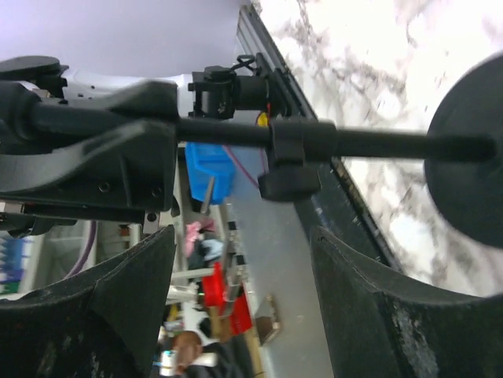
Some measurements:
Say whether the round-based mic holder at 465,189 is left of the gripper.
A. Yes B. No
B. No

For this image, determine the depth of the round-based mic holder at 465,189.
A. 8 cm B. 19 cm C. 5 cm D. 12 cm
B. 19 cm

